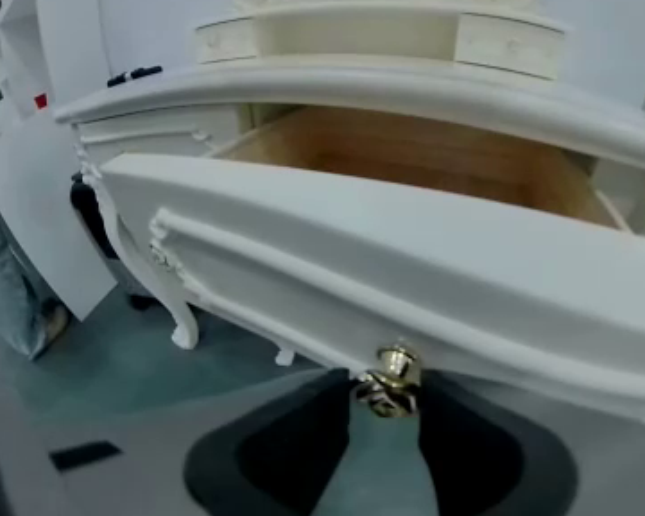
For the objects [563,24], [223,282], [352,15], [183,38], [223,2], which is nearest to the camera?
[223,282]

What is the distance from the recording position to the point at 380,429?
0.634 m

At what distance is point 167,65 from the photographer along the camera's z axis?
68.7 centimetres

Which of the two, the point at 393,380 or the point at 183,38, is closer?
the point at 393,380

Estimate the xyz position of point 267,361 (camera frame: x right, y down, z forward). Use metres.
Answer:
(-0.168, 0.305, 0.804)

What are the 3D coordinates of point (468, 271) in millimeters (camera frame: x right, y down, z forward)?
(42, 5, 71)

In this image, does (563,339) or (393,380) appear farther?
(393,380)

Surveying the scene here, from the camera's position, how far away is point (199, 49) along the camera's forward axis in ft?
1.599

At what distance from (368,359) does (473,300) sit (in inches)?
2.32

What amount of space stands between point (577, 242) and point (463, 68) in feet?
1.230

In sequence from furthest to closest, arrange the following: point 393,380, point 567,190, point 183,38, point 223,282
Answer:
point 183,38
point 567,190
point 223,282
point 393,380

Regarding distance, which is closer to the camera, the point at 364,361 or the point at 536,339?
the point at 536,339

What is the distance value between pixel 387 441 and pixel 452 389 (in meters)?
0.692

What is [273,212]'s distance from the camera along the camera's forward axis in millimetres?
103

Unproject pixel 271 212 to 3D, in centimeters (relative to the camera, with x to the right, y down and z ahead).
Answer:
(-2.0, -1.7, 10.4)

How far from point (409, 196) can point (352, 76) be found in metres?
0.123

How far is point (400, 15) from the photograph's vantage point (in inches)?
12.76

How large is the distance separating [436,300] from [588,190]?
0.582 ft

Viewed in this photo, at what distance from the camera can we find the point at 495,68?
0.294 metres

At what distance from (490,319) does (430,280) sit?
0.076 ft

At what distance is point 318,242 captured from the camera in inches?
3.89

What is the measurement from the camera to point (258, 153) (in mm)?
259

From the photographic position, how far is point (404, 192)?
9.4cm
